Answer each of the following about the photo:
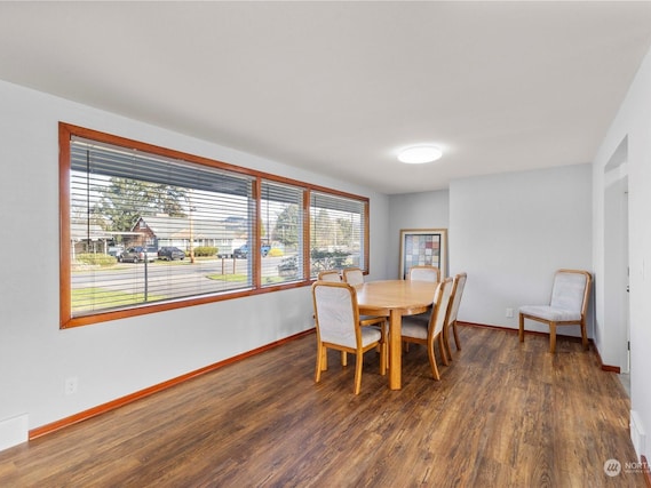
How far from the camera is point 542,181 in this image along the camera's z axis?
173 inches

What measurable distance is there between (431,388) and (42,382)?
9.65 ft

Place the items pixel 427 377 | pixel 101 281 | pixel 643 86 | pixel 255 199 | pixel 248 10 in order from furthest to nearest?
pixel 255 199 → pixel 427 377 → pixel 101 281 → pixel 643 86 → pixel 248 10

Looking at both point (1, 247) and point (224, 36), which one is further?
point (1, 247)

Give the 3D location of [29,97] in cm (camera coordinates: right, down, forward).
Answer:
(-195, -96, 209)

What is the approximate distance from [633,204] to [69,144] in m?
3.78

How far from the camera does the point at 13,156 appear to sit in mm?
2026

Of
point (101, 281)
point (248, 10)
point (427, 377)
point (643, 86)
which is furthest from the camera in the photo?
point (427, 377)

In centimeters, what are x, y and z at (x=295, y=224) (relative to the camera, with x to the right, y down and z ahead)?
(-41, -27, 443)

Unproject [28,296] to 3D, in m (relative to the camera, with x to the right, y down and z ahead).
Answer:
(-1.94, 0.34, 2.08)

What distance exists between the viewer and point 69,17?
1.43 meters

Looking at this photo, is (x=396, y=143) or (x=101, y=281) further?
(x=396, y=143)

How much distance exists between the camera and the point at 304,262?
4564mm

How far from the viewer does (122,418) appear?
2340mm

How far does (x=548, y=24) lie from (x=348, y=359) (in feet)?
10.4

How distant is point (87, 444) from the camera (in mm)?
2052

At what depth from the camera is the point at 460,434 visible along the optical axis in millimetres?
2148

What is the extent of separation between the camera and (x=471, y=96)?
2.21 metres

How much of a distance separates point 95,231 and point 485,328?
493cm

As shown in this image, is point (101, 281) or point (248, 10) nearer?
point (248, 10)

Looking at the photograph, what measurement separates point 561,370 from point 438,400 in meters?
1.51

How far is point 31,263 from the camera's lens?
2095 millimetres

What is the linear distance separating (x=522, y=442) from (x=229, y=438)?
6.18 ft
